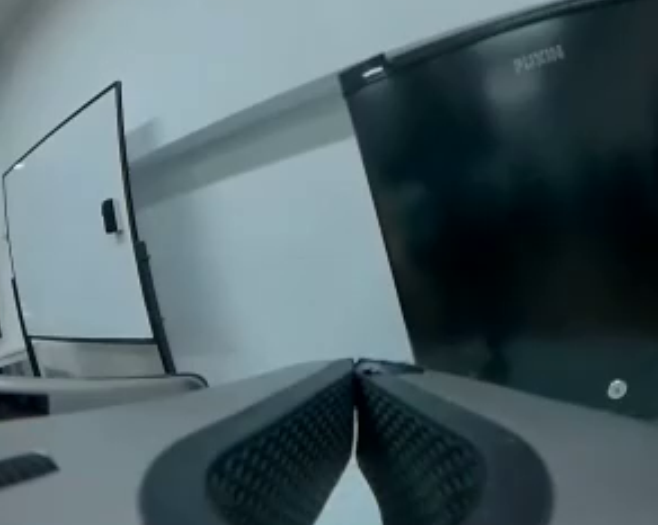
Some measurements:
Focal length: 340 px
What depth does the camera see point (375, 5) at?
a: 115.9 cm
b: 75.8 cm
b
What depth does the camera see point (111, 269) at?
a: 53.7 cm
b: 109.9 cm
b
What depth does the camera see point (323, 174) at?
a: 106.0 cm
b: 58.7 cm
a
What depth does the camera see point (158, 282) at?
a: 145.5 cm
b: 75.9 cm
c: 278.8 cm
d: 39.6 cm
a
